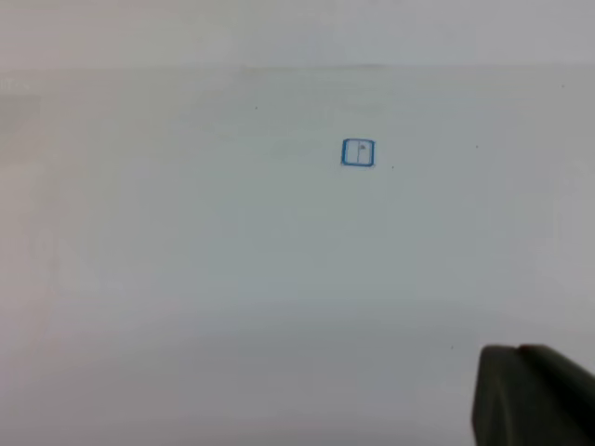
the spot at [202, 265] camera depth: 26.3 centimetres
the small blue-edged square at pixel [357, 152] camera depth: 31.2 centimetres
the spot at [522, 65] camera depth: 36.4 centimetres
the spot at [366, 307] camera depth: 24.7 centimetres
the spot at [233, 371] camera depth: 22.9 centimetres
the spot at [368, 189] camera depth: 29.4 centimetres
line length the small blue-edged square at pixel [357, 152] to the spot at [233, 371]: 14.4 centimetres
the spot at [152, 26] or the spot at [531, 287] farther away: the spot at [152, 26]
